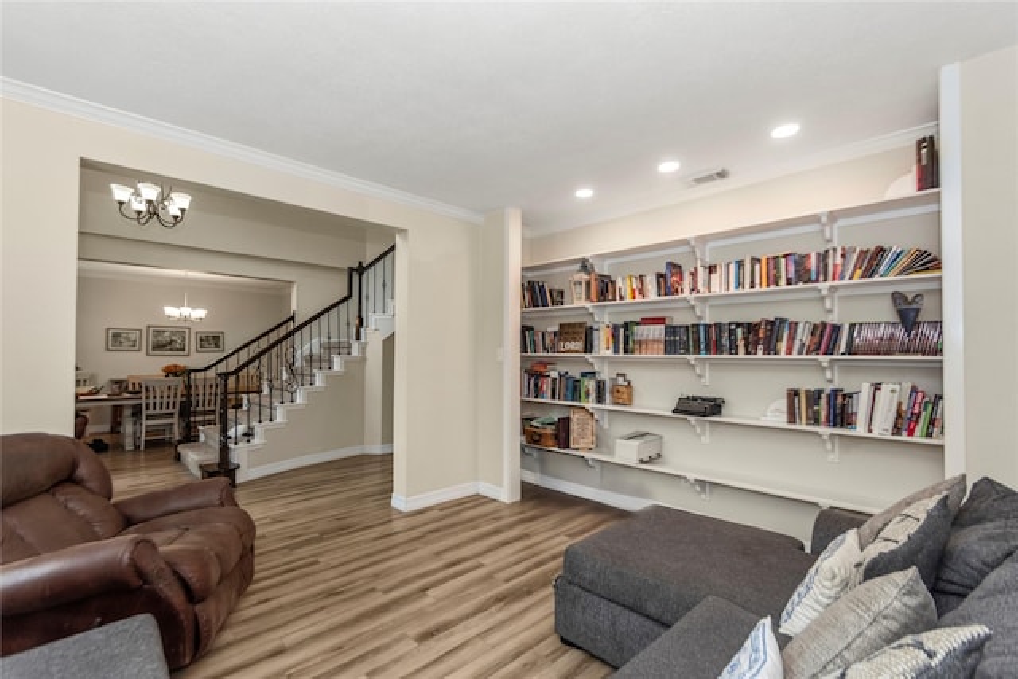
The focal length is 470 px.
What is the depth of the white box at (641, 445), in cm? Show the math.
Edge pixels: (614, 446), (662, 446)
Real size ≈ 39.2 cm
Size in the image = 662 − 614 = 48 px
Distance = focal length × real size / size in the image = 470 × 39.2 / 48 = 383.8 cm
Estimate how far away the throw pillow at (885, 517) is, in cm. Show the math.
Edge pixels: (858, 533), (966, 489)
Real size ≈ 40.1 cm
Size in the image = √((966 − 858)² + (533 − 489)²) = 117 px
Distance = focal length × real size / size in the image = 470 × 40.1 / 117 = 161.1 cm
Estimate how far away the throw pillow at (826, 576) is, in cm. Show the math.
Edge pixels: (859, 537), (780, 633)
Real size ≈ 36.6 cm
Size in the image = √((859 − 780)² + (633 − 537)²) = 124 px
Distance = focal length × real size / size in the image = 470 × 36.6 / 124 = 138.7 cm
